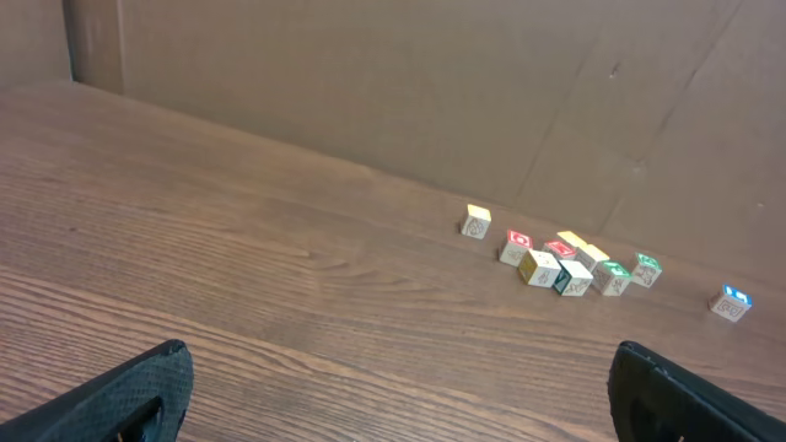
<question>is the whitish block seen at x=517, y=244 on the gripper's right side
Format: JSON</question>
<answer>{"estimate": true}</answer>
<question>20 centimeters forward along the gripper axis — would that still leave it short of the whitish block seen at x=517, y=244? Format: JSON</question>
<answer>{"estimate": true}</answer>
